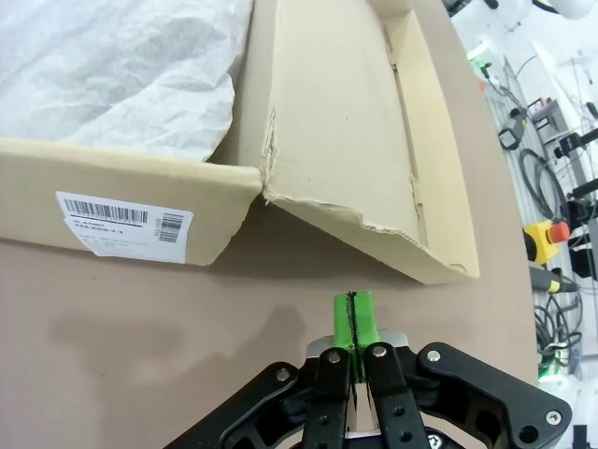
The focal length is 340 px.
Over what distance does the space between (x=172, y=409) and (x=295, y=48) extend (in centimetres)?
19.7

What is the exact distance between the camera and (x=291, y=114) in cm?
11.7

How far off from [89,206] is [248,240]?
0.124 meters

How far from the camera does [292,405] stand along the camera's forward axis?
0.318 ft

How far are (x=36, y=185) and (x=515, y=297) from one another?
1.367 feet

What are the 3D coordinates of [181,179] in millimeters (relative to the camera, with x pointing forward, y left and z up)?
(90, 33, 14)

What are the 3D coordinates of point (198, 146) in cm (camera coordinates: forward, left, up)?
(12.8, 4.0, 3.3)

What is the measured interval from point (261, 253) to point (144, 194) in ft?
0.419

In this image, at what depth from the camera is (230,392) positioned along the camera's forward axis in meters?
0.184

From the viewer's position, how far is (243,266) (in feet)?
0.695

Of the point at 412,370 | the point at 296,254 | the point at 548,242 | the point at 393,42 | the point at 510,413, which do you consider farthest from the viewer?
the point at 548,242

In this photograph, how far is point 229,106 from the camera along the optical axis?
0.152 meters

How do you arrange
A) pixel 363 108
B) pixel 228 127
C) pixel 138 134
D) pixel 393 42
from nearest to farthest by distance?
pixel 138 134
pixel 228 127
pixel 363 108
pixel 393 42

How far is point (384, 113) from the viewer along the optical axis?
0.242 meters

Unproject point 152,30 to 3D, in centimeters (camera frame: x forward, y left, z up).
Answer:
(13.8, 7.3, 10.0)

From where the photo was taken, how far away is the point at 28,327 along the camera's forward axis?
0.144 m

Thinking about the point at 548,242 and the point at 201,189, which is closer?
the point at 201,189

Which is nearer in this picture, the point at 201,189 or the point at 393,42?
the point at 201,189

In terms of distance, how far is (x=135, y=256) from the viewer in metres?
0.166

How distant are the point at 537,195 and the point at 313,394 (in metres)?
0.826

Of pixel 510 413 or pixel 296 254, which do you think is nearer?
pixel 510 413

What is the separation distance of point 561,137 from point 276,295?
3.309ft

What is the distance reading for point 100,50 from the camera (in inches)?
4.97
